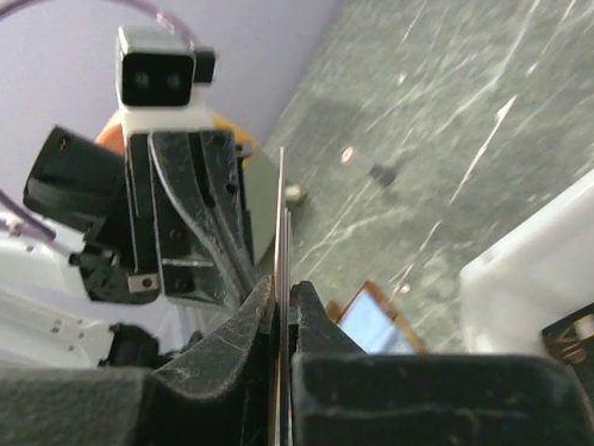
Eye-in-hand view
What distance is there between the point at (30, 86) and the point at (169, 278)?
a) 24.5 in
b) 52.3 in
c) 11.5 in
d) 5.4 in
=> a)
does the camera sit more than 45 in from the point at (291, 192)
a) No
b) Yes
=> a)
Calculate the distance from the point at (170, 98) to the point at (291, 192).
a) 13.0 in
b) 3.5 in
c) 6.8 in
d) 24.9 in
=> a)
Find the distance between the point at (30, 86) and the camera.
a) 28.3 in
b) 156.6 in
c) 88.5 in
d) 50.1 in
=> a)
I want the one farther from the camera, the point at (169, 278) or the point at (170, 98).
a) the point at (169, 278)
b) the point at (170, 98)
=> b)
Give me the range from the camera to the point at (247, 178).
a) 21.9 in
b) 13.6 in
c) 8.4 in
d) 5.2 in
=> a)
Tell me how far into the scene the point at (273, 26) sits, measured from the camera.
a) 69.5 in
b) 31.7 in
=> b)
